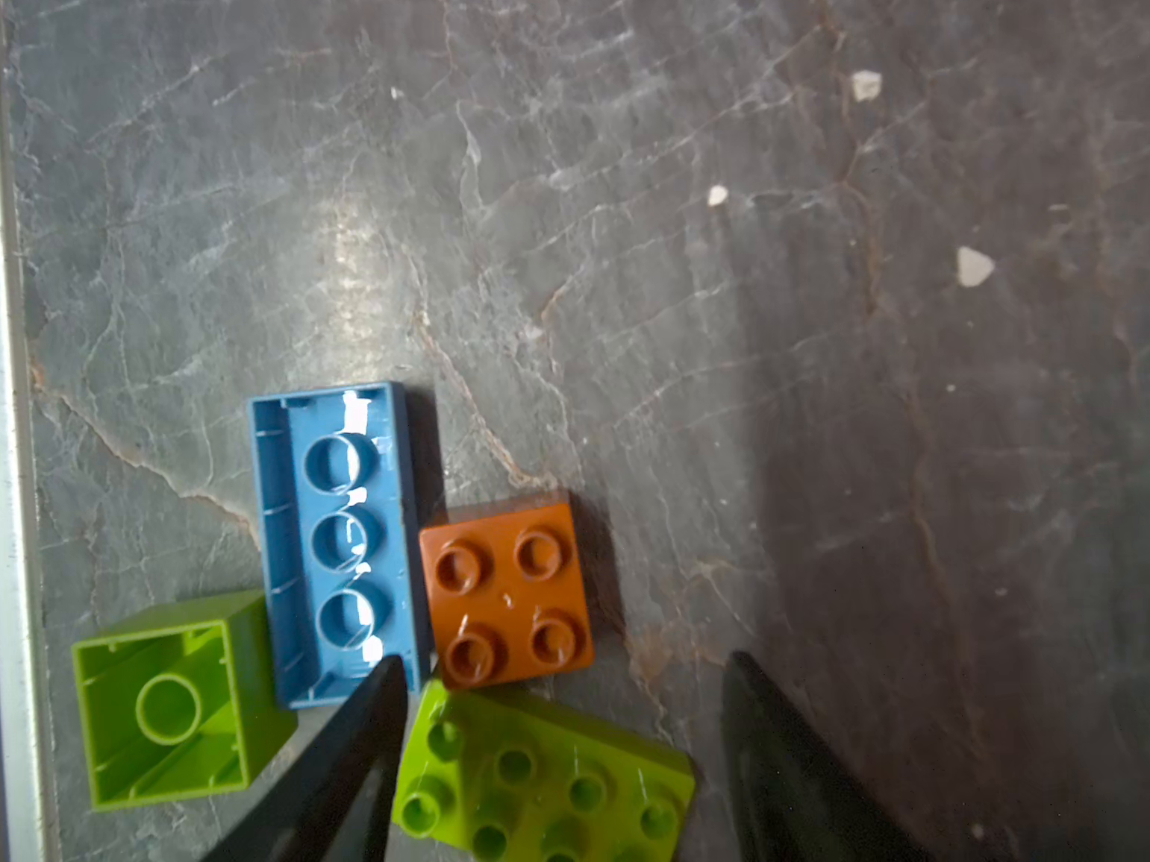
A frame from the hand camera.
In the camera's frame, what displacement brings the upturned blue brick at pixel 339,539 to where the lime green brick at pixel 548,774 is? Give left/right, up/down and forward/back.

right by 4.7 cm / down by 4.8 cm / back by 0.3 cm

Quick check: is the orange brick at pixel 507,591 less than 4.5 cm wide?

yep

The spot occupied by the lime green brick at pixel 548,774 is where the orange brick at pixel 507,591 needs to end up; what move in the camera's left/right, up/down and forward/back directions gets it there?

right by 0.8 cm / down by 4.1 cm / forward by 0.8 cm

